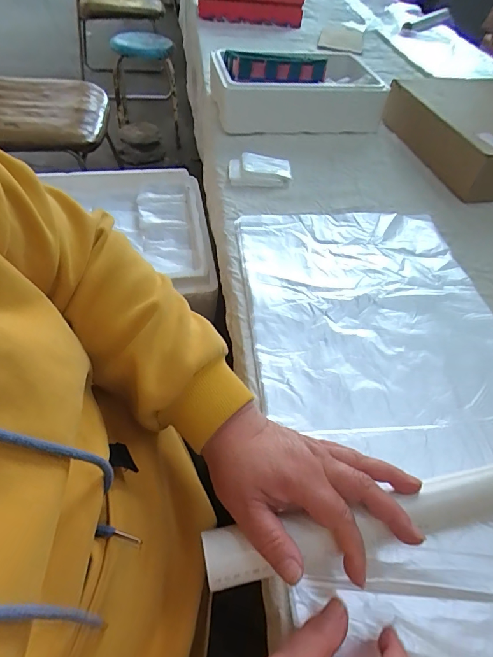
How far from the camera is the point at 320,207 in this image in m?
0.61

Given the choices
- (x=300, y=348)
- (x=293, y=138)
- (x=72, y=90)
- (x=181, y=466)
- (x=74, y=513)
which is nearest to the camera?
(x=74, y=513)

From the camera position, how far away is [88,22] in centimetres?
201.0

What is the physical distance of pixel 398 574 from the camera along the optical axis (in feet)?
1.00

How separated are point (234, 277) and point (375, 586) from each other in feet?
1.18

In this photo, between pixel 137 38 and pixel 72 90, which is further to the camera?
pixel 137 38

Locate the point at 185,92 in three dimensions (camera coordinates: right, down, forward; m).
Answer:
(-0.320, -1.228, 2.022)

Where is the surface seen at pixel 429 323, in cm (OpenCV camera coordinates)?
(22.3, -0.7, 47.3)

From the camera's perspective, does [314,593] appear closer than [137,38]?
Yes

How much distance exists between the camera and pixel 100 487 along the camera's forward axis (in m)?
0.26

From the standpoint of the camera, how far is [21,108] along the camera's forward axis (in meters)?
1.09

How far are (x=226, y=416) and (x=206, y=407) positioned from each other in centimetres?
1.9

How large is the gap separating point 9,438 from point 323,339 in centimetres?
33.3

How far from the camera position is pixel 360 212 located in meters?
0.60

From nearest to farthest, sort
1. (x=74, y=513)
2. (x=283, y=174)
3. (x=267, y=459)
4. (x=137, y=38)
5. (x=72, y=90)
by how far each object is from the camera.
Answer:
1. (x=74, y=513)
2. (x=267, y=459)
3. (x=283, y=174)
4. (x=72, y=90)
5. (x=137, y=38)

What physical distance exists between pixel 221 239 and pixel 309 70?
1.550 feet

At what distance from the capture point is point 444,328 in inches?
18.40

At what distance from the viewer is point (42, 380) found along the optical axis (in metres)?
0.23

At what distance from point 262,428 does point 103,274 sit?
0.610 ft

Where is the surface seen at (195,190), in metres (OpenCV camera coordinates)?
(-0.100, -0.270, 0.756)

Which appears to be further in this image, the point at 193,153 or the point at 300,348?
the point at 193,153

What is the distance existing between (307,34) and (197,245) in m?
1.10

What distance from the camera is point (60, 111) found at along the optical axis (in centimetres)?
111.2
